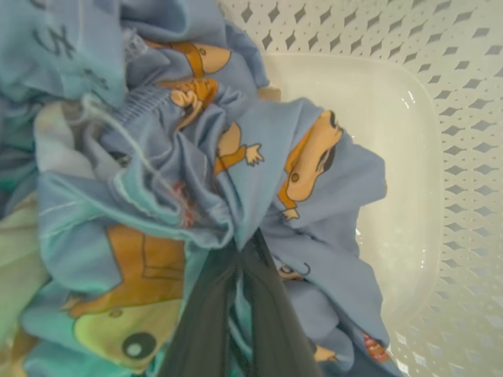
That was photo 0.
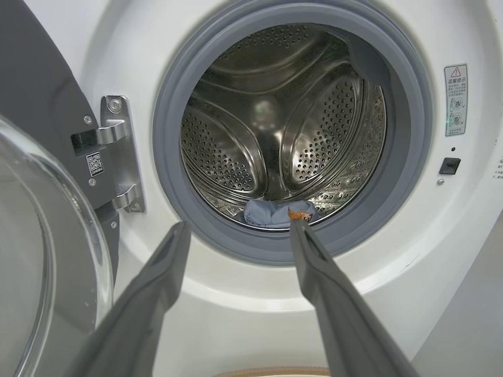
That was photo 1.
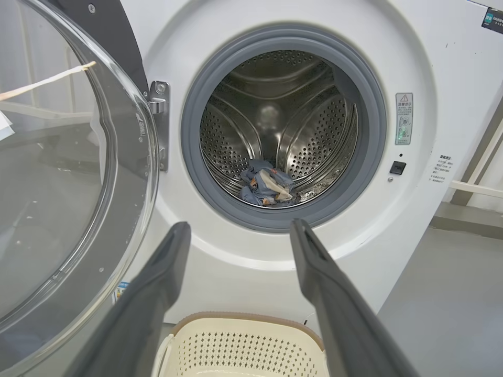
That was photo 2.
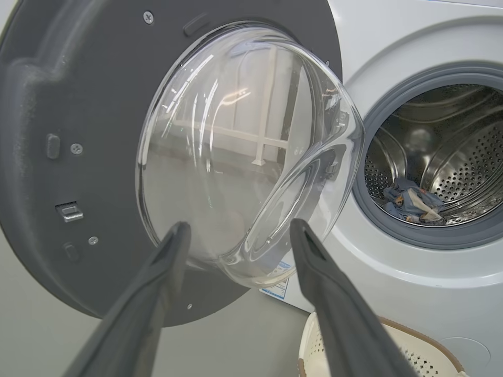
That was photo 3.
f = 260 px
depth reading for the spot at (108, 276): 207 mm
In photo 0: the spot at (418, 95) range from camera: 144 mm
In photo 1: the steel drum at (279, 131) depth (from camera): 628 mm
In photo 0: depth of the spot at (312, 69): 149 mm
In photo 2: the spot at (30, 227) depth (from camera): 237 mm
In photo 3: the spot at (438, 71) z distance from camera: 411 mm
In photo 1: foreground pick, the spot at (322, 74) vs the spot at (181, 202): the spot at (181, 202)
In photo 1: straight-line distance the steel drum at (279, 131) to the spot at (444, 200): 375 mm
